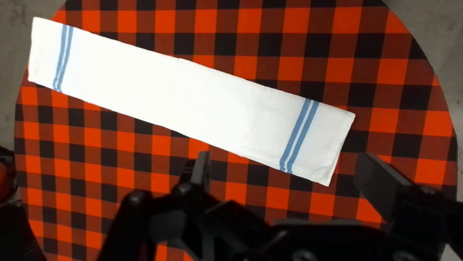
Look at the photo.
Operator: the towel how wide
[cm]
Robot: That'd be about 13.8cm.
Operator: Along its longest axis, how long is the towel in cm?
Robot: It's 67.3cm long.
